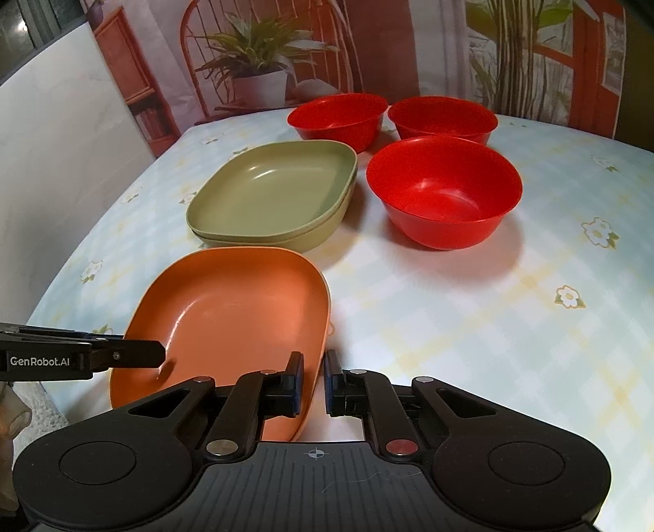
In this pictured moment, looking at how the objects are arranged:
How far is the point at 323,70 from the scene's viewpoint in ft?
1.566

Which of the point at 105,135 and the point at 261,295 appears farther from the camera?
the point at 105,135

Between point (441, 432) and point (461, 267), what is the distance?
164 millimetres

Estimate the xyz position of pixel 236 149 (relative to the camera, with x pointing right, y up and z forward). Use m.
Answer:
(-0.115, 0.201, 0.409)

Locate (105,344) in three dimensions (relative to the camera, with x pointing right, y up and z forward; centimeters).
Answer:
(-12.3, -3.4, 14.7)

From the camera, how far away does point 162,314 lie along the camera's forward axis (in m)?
0.187

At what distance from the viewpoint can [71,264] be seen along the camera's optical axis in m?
0.347

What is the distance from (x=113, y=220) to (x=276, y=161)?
0.274 metres

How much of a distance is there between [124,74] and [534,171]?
98.2 cm

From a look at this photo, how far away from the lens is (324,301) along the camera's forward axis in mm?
162

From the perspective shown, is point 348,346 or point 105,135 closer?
point 348,346

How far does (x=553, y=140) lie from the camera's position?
10.97 inches

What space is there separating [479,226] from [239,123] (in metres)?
0.477

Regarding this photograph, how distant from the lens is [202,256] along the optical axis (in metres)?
0.191

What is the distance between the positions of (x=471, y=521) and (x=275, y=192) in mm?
302

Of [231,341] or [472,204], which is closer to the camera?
[231,341]

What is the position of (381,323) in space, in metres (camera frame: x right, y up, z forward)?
(0.042, -0.024, 0.188)

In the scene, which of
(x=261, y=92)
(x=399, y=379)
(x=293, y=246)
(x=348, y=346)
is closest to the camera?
(x=399, y=379)

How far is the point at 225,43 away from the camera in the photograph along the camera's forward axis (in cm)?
47.5

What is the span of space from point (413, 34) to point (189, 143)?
445mm

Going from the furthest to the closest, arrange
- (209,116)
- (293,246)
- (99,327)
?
1. (209,116)
2. (99,327)
3. (293,246)

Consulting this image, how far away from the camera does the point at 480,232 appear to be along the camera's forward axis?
0.174 metres

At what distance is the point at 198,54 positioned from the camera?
0.510 metres
